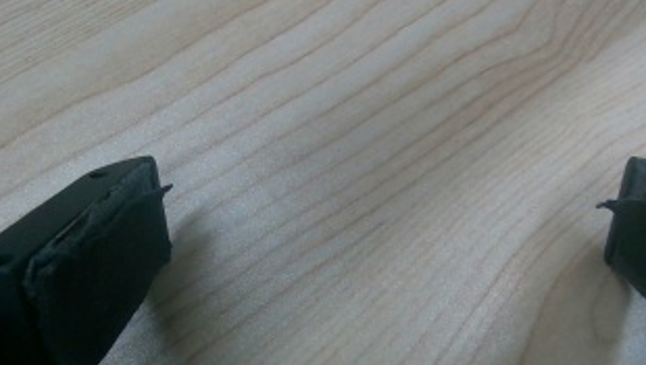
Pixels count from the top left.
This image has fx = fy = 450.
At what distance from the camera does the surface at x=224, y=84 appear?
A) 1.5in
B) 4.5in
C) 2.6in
B
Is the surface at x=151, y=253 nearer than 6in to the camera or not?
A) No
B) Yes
B
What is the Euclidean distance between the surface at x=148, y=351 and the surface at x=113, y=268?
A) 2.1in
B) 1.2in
B
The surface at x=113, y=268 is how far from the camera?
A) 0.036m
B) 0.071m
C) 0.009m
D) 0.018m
B
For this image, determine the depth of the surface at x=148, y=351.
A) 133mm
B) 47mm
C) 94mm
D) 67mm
C
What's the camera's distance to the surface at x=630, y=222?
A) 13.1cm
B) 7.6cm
B
